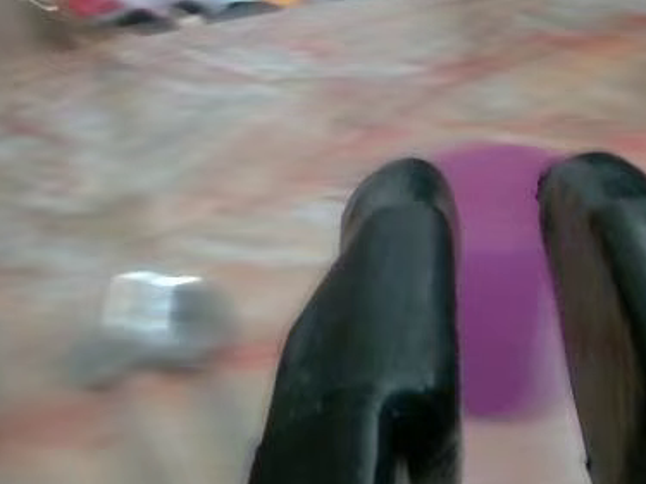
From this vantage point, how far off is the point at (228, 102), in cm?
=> 62.6 cm or so.
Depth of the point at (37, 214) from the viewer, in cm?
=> Close to 47.4 cm.
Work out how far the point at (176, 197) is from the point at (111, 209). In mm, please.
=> My estimate is 42 mm.
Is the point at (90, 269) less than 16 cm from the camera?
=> No
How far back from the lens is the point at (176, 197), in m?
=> It's roughly 0.454 m from the lens.
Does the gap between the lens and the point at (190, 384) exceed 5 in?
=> Yes
